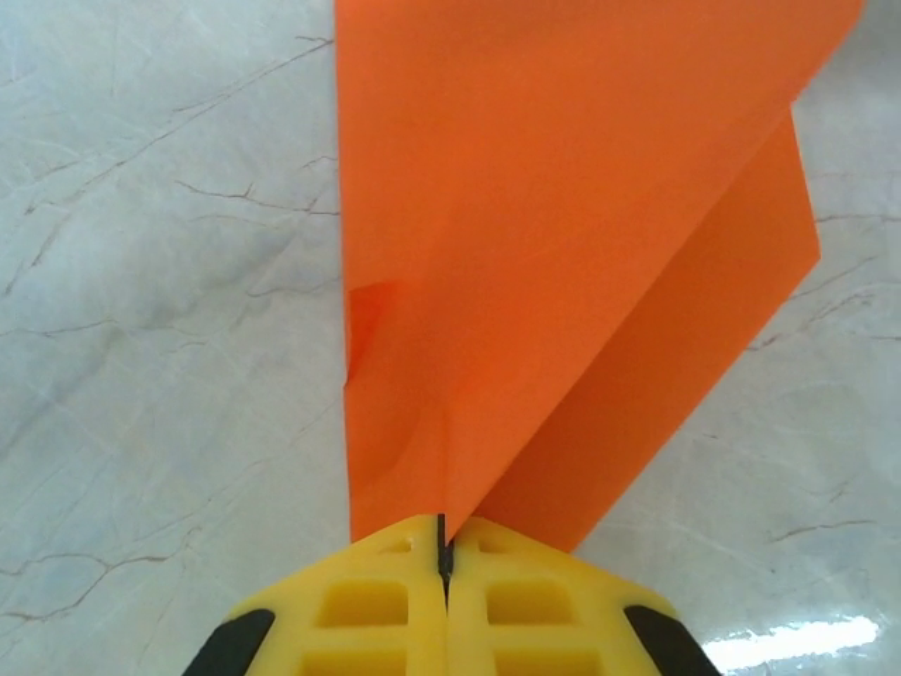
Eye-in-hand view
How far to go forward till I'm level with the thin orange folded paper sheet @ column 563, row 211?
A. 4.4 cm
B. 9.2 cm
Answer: A
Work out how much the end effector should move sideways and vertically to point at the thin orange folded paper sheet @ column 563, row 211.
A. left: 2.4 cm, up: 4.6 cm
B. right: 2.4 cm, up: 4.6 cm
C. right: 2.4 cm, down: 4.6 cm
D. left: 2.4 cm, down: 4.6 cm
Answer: B
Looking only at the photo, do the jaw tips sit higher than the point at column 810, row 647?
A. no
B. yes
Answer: B
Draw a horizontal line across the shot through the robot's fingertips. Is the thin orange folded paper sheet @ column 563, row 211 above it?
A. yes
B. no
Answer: A
